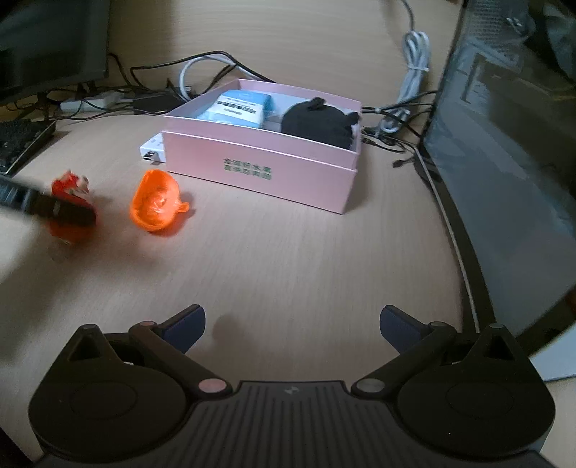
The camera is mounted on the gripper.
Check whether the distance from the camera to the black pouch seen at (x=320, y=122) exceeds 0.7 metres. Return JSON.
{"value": false}
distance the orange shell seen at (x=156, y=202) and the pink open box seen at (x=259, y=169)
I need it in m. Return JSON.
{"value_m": 0.098}
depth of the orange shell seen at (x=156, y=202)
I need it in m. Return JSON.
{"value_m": 0.210}
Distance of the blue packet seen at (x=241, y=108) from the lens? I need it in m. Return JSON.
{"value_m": 0.263}
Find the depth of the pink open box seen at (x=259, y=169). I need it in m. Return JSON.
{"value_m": 0.240}
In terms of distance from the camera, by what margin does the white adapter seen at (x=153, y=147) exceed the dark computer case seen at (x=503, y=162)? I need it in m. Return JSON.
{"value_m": 0.107}
